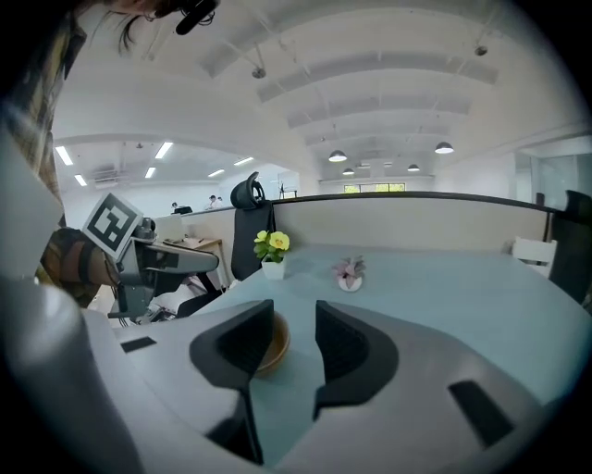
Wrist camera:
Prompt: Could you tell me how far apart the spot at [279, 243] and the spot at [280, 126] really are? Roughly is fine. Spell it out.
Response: fourteen feet

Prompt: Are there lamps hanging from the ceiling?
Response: Yes, several lamps hang from the ceiling.

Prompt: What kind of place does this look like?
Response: It looks like a large open-plan office or workspace with a white arched ceiling.

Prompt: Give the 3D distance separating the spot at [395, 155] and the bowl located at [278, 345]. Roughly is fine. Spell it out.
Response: twenty feet

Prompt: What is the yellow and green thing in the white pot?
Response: A small plant with yellow flowers

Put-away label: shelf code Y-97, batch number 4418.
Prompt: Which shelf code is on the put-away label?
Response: The shelf code is Y-97.

